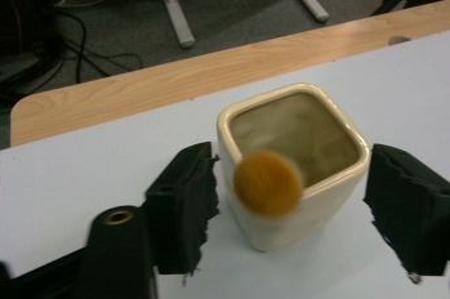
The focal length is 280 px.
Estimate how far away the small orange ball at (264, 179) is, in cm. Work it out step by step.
True size ≈ 2.9 cm
Edge pixels: (244, 159), (294, 209)
Apparent size = √((294 − 244)² + (209 − 159)²) = 71 px
Distance from the camera = focal length × true size ÷ apparent size = 280 × 2.9 ÷ 71 = 11.4 cm
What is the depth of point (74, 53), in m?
1.23
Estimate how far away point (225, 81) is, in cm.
37.2
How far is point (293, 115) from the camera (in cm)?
21.5
